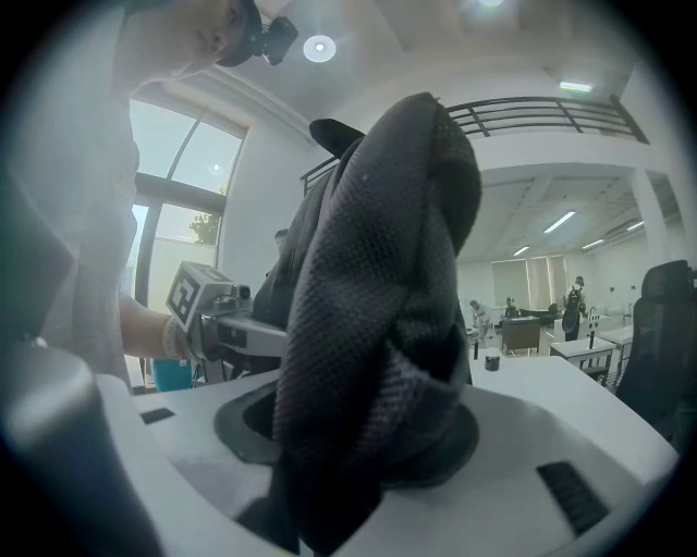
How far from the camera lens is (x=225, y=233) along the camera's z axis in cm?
195.9

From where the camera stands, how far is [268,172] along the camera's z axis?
8.055 ft

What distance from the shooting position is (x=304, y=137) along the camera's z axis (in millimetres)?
2993

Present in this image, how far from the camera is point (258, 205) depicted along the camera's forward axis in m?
2.34

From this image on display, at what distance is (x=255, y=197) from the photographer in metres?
2.30

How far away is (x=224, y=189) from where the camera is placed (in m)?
2.12

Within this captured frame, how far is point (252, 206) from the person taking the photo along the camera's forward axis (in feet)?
7.41
